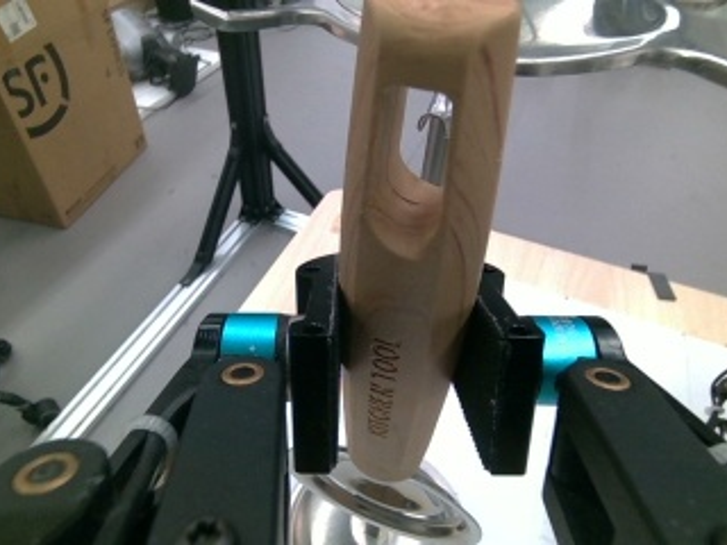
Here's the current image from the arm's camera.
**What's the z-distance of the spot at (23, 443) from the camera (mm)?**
1026

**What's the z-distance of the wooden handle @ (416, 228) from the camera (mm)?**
82

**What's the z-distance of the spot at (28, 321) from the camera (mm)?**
1245

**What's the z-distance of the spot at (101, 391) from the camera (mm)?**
1109

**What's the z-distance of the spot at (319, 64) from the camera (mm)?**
2483

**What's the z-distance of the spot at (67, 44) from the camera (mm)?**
1353

